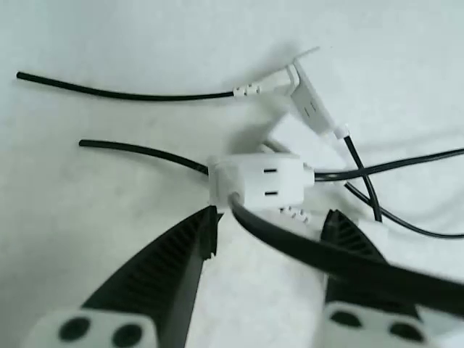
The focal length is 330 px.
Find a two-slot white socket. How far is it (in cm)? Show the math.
Location: (264, 181)
Edge pixels: (260, 153), (262, 208)
Apparent size = √((262 − 260)² + (208 − 153)²) = 55 px
Actual size ≈ 3.0 cm
Distance = focal length × actual size ÷ apparent size = 330 × 3.0 ÷ 55 = 18.0 cm
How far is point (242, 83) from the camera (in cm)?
22.0
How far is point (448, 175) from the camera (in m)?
0.230
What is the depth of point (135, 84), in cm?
21.3
